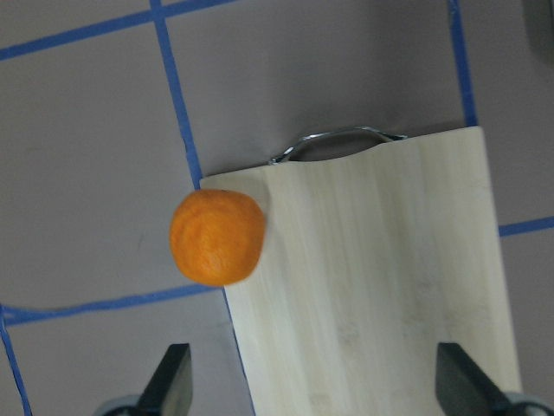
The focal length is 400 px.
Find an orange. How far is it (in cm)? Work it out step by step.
Pixel: (218, 225)
Endpoints: (217, 190), (217, 285)
Apparent size = 285 - 190 = 95 px
True size ≈ 7.0 cm
Depth = focal length * true size / apparent size = 400 * 7.0 / 95 = 29.5 cm
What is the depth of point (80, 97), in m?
0.358
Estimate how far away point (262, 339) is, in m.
0.369
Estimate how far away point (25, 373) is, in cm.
40.9
